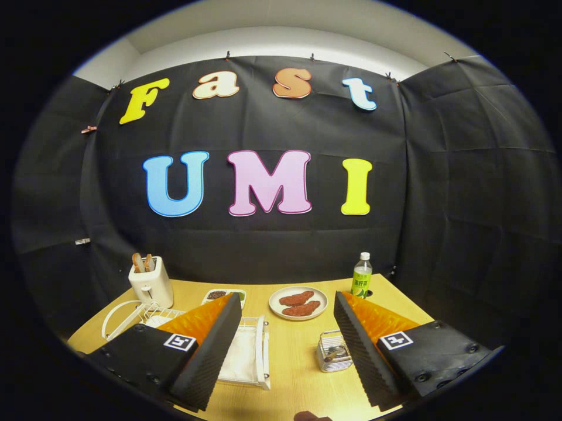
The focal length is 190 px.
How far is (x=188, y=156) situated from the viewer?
691 millimetres

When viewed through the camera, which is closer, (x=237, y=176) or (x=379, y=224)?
(x=237, y=176)

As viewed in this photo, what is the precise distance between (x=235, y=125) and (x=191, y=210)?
0.44m

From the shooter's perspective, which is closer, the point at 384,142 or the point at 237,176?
the point at 237,176

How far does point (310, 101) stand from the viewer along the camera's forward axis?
0.74 meters

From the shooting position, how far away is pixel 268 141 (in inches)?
28.94

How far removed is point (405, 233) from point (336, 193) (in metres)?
0.51

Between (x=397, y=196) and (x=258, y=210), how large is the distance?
71.7 cm

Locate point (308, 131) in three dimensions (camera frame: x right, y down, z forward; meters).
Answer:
(0.113, -0.391, 0.758)

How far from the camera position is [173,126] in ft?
2.17

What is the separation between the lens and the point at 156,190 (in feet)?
2.25

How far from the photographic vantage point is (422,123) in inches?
28.26

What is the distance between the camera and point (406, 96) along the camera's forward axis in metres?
0.77

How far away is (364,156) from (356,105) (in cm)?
32.6

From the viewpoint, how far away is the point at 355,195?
2.709ft

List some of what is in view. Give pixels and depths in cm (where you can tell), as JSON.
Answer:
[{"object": "white dish rack", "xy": [254, 356], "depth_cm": 32.0}, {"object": "white toaster", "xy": [151, 283], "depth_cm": 44.8}, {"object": "green-labelled bottle", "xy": [362, 275], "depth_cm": 52.8}, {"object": "wooden worktop", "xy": [294, 365]}, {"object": "small dish", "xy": [213, 296]}, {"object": "small wire basket", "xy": [333, 352]}]

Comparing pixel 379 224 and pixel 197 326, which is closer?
pixel 197 326

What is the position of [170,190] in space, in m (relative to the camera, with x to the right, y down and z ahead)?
(-0.460, -0.100, 0.696)
